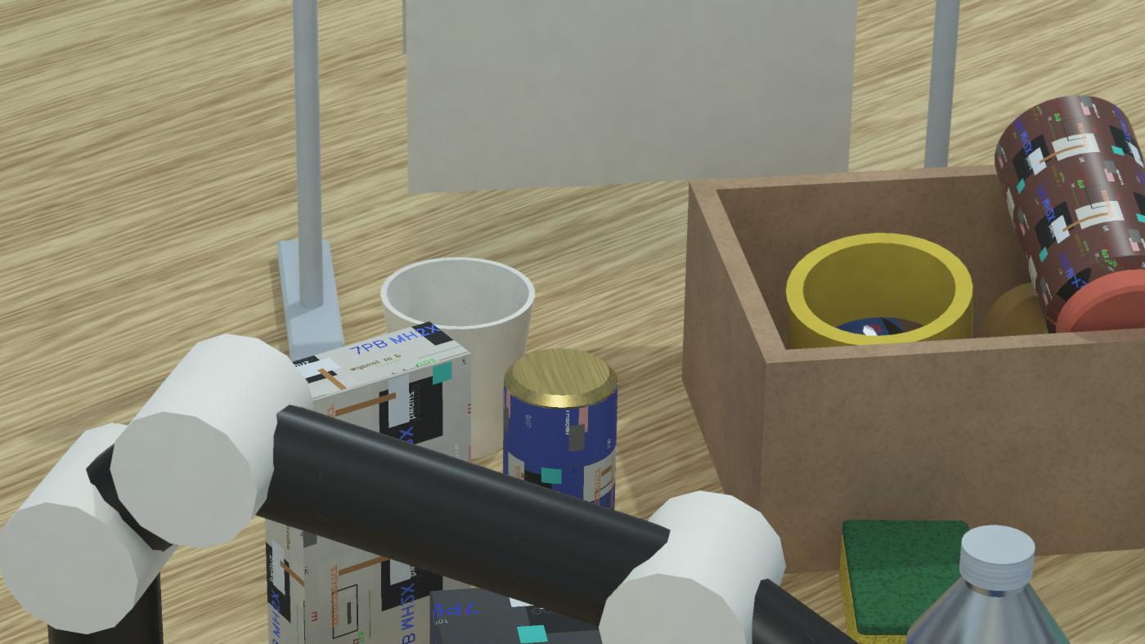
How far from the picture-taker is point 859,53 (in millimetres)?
2239

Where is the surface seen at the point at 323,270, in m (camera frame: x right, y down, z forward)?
(-0.141, -0.029, 1.927)

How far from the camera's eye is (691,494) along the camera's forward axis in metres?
1.366

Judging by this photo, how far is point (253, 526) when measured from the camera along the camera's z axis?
1.707 metres

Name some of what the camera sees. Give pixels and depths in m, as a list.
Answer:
- sponge (895, 574): 1.615 m

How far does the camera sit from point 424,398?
5.052ft

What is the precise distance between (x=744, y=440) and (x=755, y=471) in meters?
0.027

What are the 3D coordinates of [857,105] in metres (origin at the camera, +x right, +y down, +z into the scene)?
(0.182, -0.138, 2.167)

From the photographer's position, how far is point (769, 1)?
1.830 metres

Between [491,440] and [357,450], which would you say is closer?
[357,450]

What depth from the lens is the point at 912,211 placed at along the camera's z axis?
1.807m

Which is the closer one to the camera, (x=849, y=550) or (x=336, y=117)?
(x=849, y=550)

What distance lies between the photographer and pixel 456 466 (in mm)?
1327

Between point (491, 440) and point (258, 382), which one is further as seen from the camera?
point (491, 440)

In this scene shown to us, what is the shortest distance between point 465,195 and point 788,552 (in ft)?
1.479

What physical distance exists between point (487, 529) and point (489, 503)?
10 millimetres

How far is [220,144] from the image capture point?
2100 mm

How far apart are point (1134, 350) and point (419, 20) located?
42.6 centimetres
